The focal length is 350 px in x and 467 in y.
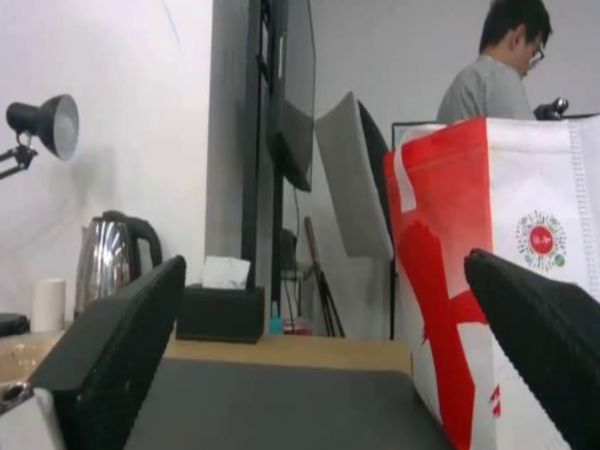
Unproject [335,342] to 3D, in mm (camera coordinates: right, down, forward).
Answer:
(94, 231, 904)

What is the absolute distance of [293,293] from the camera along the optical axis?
7.186 feet

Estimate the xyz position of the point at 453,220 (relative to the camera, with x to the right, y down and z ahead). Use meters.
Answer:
(0.166, -0.003, 0.374)

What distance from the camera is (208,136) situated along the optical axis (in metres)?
0.99

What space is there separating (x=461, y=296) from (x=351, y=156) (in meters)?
1.57

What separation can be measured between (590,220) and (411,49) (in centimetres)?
338.5

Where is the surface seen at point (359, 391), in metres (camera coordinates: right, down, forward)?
(0.102, 0.213, 0.586)

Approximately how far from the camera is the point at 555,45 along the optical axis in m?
3.09

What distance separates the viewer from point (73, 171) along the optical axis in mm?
1032

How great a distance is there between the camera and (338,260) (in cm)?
359.7

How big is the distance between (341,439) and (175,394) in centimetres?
27.3

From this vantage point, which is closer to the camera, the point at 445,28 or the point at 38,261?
the point at 38,261

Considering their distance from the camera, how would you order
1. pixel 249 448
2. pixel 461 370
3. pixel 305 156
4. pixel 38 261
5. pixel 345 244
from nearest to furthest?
pixel 461 370 < pixel 249 448 < pixel 38 261 < pixel 305 156 < pixel 345 244

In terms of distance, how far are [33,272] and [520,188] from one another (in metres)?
1.25

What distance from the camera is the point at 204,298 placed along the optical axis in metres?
0.85

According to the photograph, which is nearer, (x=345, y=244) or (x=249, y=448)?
(x=249, y=448)

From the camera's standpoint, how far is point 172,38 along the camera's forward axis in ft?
3.32

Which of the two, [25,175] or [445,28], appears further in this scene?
[445,28]

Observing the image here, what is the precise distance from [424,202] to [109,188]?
93.8 centimetres

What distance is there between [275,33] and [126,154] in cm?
50.7

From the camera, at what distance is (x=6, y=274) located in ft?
3.44

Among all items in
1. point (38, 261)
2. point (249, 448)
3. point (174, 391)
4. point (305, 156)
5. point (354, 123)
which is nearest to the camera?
point (249, 448)

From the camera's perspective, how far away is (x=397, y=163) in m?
0.43
